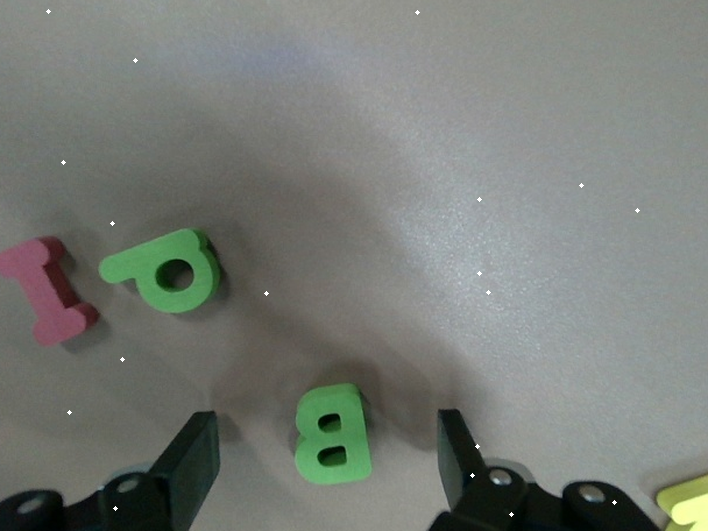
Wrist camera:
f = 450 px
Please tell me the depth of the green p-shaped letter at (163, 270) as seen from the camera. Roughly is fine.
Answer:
6 inches
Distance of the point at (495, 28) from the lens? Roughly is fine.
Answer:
5 inches
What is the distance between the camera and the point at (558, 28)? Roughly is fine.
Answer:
5 inches
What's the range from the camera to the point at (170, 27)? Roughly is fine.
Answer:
5 inches
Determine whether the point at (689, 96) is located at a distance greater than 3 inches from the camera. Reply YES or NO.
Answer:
YES
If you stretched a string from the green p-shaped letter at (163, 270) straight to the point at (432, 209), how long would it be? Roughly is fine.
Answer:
3 inches
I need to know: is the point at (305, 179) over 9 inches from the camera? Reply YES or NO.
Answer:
NO
